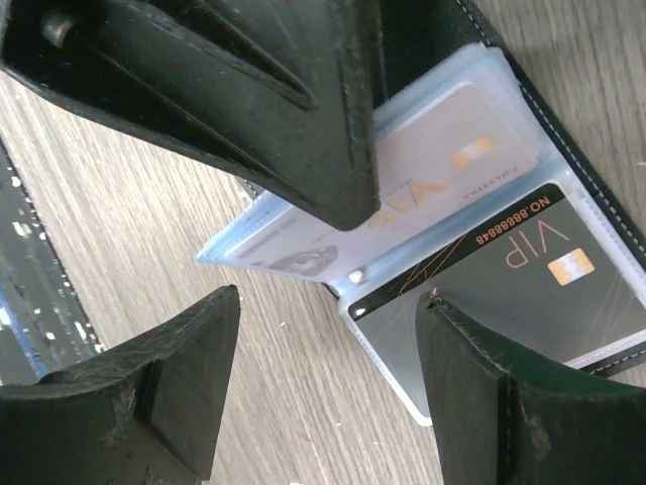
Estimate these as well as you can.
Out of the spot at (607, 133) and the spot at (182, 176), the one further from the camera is the spot at (182, 176).
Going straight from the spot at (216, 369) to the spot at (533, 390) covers 87 mm.
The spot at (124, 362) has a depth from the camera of 86 mm.
